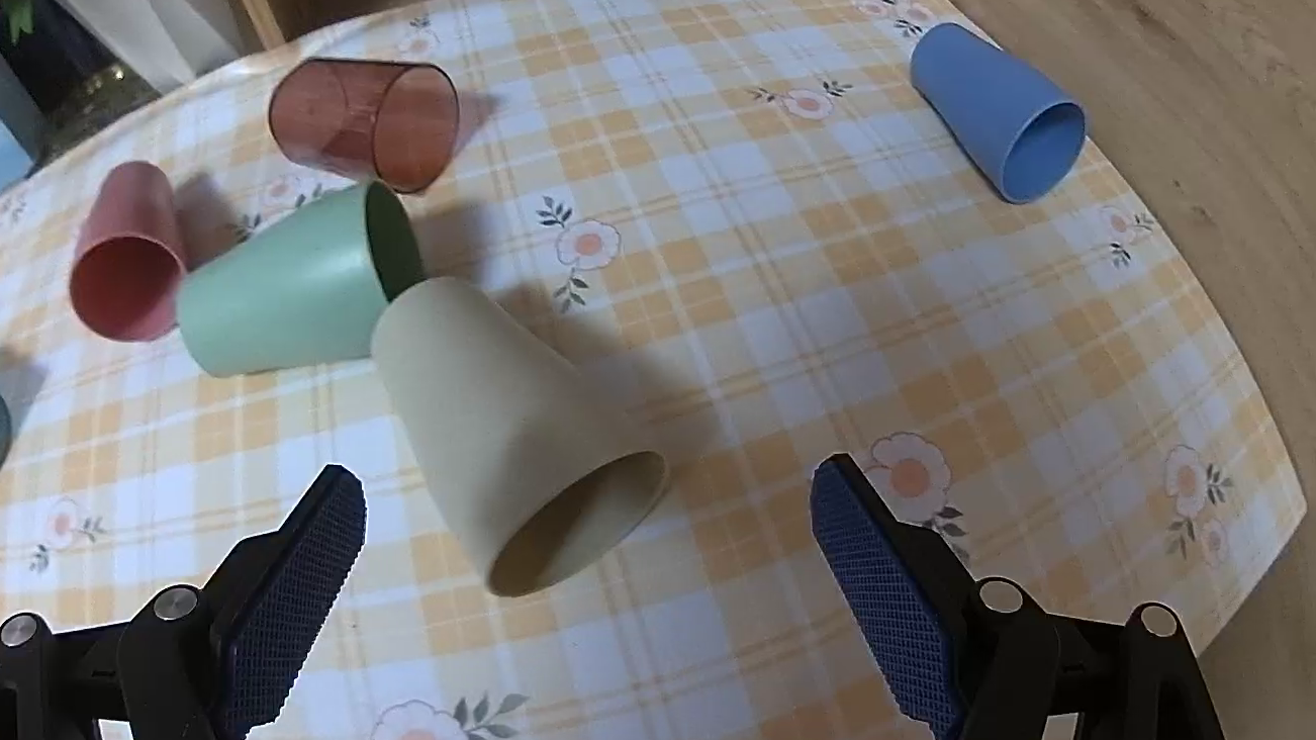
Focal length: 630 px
[request] The beige cup near x=539, y=475: how long, in millimetres? A rough figure will do.
[reply] 120 millimeters
[request] Before I pick it up, is the beige cup near x=539, y=475 wider than 36 millimeters? Answer yes or no.
[reply] yes
[request] What's the z-distance of the green cup near x=302, y=292 from the camera, in millimetres? A rough figure will do.
[reply] 226 millimeters
